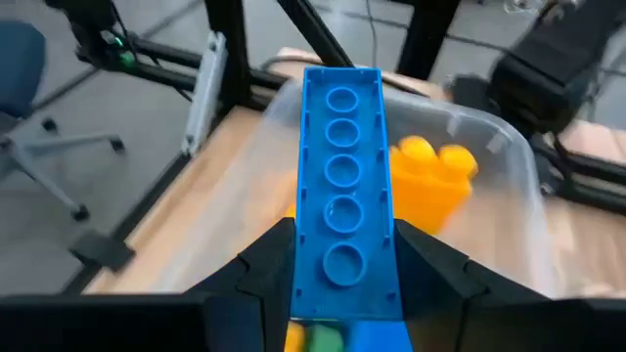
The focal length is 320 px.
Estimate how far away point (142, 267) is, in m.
0.305
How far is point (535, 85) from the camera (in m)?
0.299
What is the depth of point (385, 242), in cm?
10.0
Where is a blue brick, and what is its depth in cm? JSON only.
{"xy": [346, 288], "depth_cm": 9.4}
